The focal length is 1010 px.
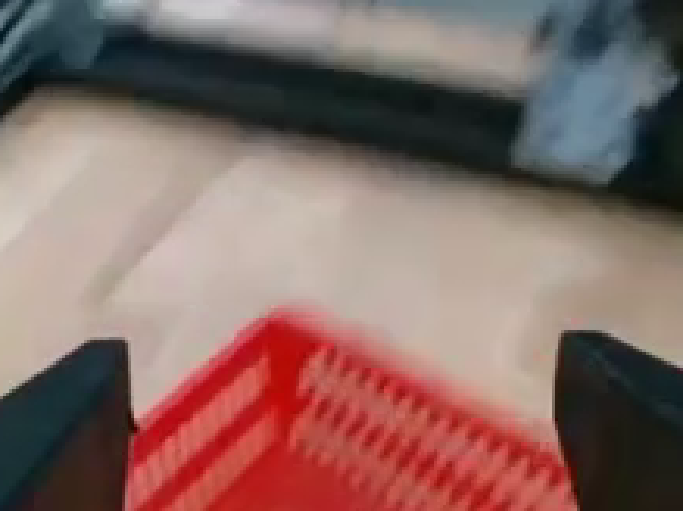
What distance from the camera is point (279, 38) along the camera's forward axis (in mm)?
618

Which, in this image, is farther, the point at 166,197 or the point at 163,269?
the point at 166,197

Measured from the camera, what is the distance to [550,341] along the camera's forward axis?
1.454ft

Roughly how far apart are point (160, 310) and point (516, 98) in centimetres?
24.4

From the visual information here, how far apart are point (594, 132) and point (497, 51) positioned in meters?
0.12

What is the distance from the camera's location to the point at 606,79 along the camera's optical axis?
572 millimetres

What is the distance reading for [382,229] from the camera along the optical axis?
0.50 meters

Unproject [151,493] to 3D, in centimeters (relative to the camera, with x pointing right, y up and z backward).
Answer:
(-6.1, -7.6, -32.3)

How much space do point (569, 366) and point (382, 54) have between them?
523 mm

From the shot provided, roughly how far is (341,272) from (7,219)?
0.17 meters

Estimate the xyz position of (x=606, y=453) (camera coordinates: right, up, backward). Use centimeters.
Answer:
(2.4, -1.8, -9.7)

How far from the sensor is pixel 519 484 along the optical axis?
0.33 metres

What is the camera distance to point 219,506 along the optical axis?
35.6 cm

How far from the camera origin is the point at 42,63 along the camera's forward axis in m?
0.57

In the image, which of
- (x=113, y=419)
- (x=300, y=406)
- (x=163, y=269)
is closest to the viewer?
(x=113, y=419)

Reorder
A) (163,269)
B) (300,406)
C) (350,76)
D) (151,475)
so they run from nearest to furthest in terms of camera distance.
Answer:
(151,475) < (300,406) < (163,269) < (350,76)

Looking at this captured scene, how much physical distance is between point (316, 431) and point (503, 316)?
0.12 metres

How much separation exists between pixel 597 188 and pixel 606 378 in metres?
0.44

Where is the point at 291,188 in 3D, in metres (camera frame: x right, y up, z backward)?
(-0.027, 0.035, -0.518)

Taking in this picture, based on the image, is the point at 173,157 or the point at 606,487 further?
the point at 173,157

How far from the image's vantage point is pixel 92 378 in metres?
0.09

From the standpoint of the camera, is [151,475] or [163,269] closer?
[151,475]

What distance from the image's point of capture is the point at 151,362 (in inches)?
16.33
